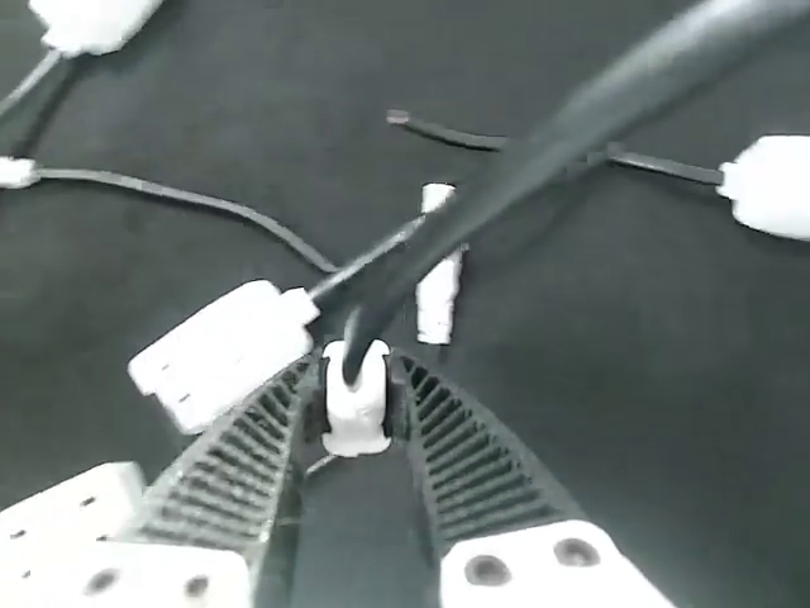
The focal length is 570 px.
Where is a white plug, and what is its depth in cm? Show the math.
Location: (248, 335)
Edge pixels: (158, 401), (306, 295)
Span in pixels = sqrt((306 - 158)^2 + (401 - 295)^2) = 182 px
Real span: about 5.6 cm
Depth = focal length * real span / span in pixels = 570 * 5.6 / 182 = 17.5 cm
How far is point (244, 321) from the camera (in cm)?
18.6
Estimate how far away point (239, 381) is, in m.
0.182
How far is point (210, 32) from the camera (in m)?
0.234
